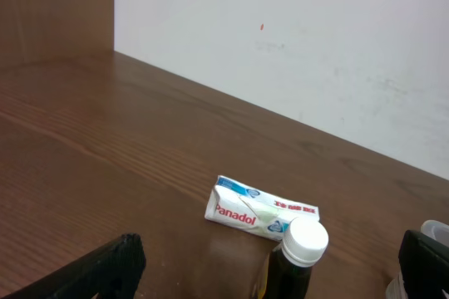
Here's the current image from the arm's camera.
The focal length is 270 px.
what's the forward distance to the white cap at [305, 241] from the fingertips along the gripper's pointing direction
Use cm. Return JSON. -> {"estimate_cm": 6.6}
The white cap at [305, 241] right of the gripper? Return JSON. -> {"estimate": true}
